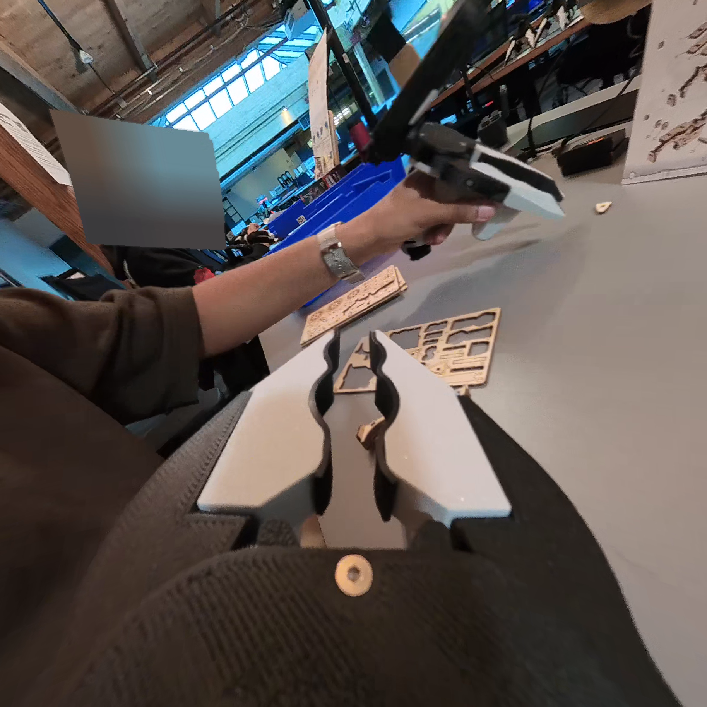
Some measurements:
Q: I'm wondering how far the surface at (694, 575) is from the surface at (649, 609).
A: The distance is about 2.1 cm.
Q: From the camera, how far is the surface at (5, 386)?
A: I'd estimate 25.7 cm.
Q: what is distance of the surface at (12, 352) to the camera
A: 28.8 cm.
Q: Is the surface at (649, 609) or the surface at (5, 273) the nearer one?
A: The closer one is the surface at (649, 609).
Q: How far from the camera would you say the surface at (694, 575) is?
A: About 11.2 cm from the camera.
